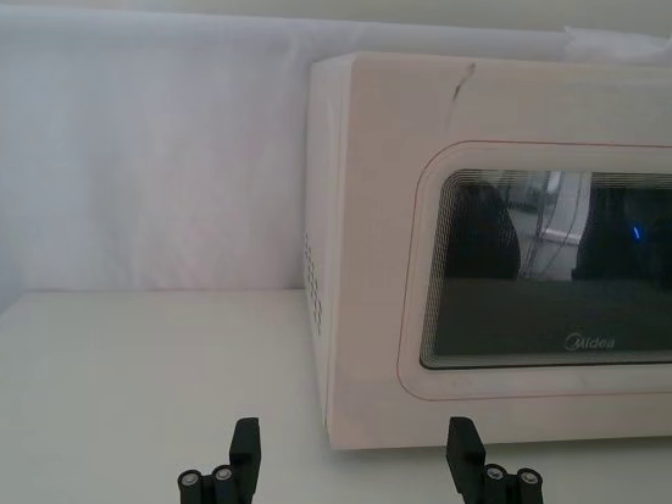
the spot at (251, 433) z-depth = 166 mm
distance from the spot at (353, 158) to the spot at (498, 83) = 79 mm
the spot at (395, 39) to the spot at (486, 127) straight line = 297 mm
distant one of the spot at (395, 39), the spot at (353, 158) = the spot at (395, 39)
